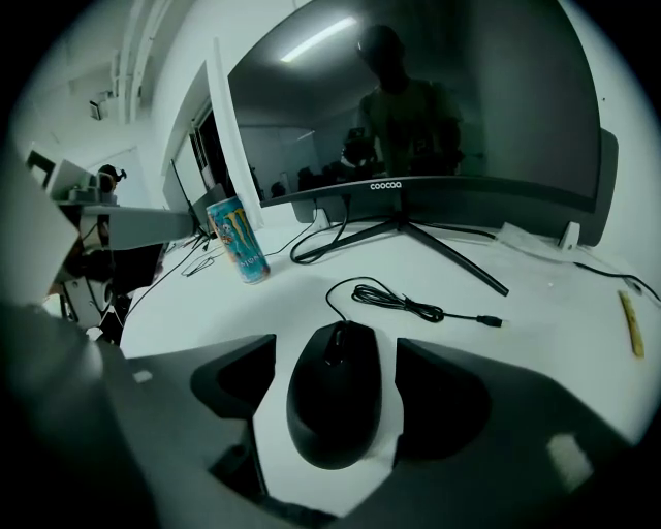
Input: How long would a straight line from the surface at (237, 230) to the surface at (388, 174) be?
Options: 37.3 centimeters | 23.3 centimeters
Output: 23.3 centimeters
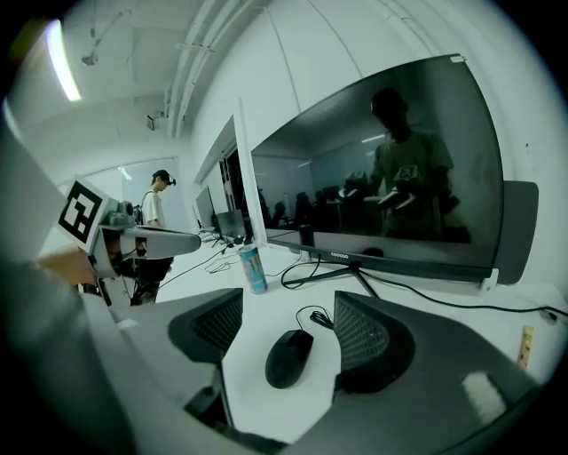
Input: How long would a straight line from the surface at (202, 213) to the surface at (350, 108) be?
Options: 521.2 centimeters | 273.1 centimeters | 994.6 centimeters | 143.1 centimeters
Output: 143.1 centimeters
